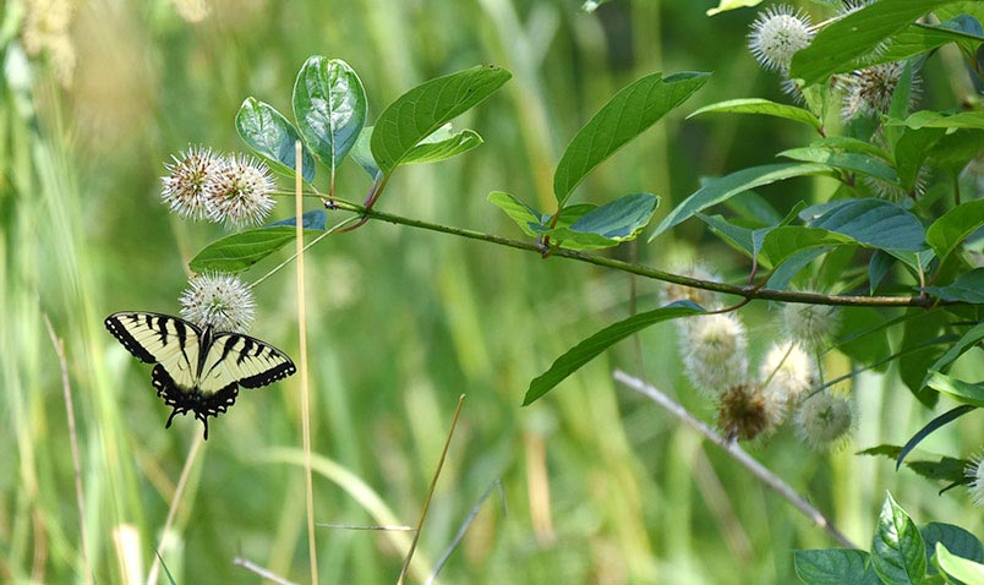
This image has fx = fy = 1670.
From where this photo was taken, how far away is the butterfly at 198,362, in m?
About 0.771 m.

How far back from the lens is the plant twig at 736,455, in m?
About 0.816 m.

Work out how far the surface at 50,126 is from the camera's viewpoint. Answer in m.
About 0.950 m.

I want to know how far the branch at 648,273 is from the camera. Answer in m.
About 0.590 m.

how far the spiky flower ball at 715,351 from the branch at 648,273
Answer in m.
About 0.181 m.

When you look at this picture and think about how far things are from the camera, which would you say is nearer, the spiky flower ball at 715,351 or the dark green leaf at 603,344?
The dark green leaf.

